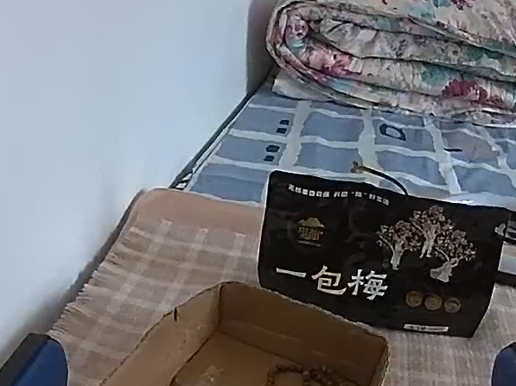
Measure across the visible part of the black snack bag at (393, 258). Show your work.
True span ≈ 23.4 cm
Opposite edges: (261, 234), (495, 277)
Span in pixels = √((495 - 261)² + (277 - 234)²) = 238 px
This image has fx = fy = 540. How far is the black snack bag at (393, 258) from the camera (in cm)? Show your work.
Depth = focal length × true span / span in pixels = 540 × 23.4 / 238 = 53.1 cm
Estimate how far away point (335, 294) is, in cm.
52.0
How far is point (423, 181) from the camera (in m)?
0.889
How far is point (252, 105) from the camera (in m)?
1.230
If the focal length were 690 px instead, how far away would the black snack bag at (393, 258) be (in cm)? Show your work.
Depth = focal length × true span / span in pixels = 690 × 23.4 / 238 = 67.8 cm
